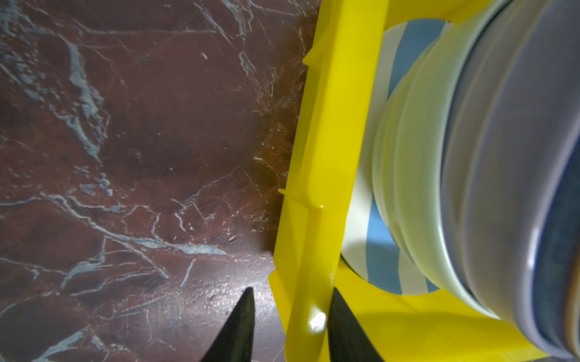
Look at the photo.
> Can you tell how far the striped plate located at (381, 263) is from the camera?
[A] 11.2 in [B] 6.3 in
[B] 6.3 in
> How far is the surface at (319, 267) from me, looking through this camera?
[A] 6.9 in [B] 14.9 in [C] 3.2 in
[C] 3.2 in
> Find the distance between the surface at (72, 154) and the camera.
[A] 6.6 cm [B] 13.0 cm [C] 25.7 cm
[B] 13.0 cm
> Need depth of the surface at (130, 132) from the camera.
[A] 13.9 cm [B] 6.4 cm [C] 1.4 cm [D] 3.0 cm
[A] 13.9 cm
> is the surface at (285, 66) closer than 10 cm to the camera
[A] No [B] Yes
[A] No
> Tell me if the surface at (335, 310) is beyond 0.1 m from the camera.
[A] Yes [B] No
[B] No
